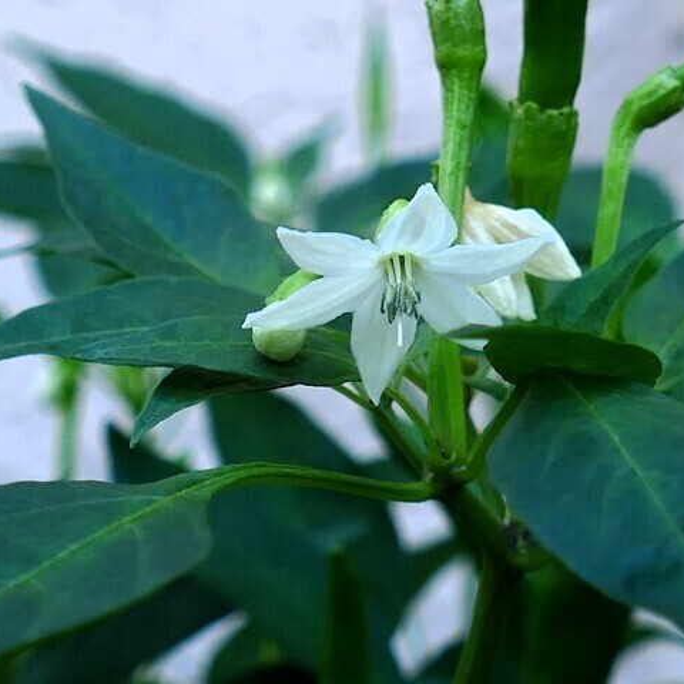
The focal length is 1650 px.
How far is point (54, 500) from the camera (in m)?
0.115
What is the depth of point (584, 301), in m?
0.128
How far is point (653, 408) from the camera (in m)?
0.119
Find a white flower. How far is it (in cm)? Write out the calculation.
Location: (395, 284)
Edge pixels: (244, 321), (552, 241)
Span in pixels = sqrt((552 - 244)^2 + (321 - 241)^2) = 318 px
Real span ≈ 2.5 cm
Depth = focal length * real span / span in pixels = 1650 * 2.5 / 318 = 13.0 cm
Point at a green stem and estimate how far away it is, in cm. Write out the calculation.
Location: (314, 480)
Edge pixels: (188, 475), (436, 492)
Span in pixels = sqrt((436 - 188)^2 + (492 - 475)^2) = 249 px
Real span ≈ 2.0 cm
Depth = focal length * real span / span in pixels = 1650 * 2.0 / 249 = 13.3 cm
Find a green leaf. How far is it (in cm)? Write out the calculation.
Location: (154, 207)
Edge pixels: (29, 96), (274, 284)
Span in pixels = sqrt((274 - 29)^2 + (284 - 96)^2) = 309 px
Real span ≈ 2.8 cm
Depth = focal length * real span / span in pixels = 1650 * 2.8 / 309 = 15.0 cm
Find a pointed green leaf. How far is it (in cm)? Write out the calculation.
Location: (298, 535)
Edge pixels: (232, 395), (378, 680)
Span in pixels = sqrt((378 - 232)^2 + (680 - 395)^2) = 320 px
Real span ≈ 3.7 cm
Depth = focal length * real span / span in pixels = 1650 * 3.7 / 320 = 19.1 cm
